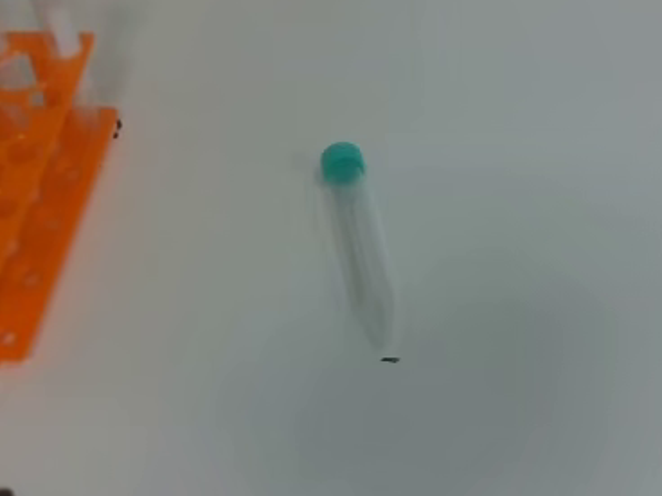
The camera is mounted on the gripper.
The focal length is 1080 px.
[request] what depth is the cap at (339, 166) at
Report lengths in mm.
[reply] Maybe 557 millimeters.
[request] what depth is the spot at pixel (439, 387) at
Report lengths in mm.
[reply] Maybe 457 millimeters.
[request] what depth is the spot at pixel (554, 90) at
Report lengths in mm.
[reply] Maybe 592 millimeters.
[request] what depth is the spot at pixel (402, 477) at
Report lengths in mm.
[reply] Maybe 427 millimeters.
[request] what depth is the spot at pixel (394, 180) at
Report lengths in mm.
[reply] Maybe 552 millimeters.
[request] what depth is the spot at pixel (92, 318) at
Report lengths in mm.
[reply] Maybe 503 millimeters.
